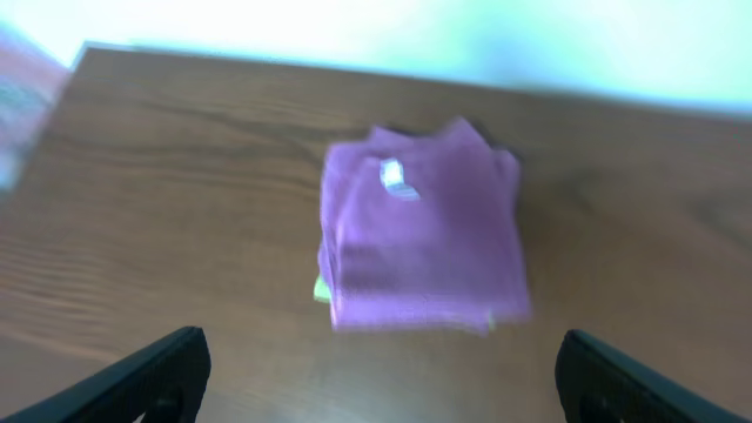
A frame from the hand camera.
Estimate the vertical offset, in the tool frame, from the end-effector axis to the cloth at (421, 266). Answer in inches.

down 3.6 inches

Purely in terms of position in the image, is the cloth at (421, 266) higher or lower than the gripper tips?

higher

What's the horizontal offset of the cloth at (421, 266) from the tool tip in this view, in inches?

right 1.3 inches

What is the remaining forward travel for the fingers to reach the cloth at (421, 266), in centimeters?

16.9 centimeters

